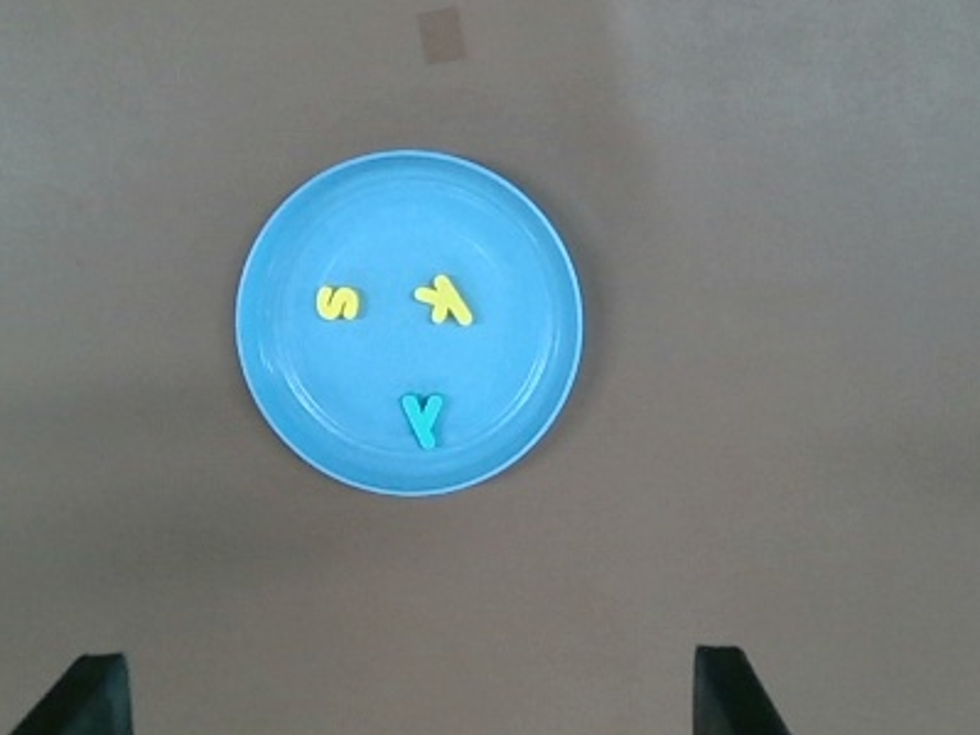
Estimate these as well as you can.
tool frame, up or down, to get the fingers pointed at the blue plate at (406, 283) Up.
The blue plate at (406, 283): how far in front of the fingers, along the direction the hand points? Approximately 15.7 in.
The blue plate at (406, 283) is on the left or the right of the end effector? Left.
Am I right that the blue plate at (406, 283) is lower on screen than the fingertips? No.
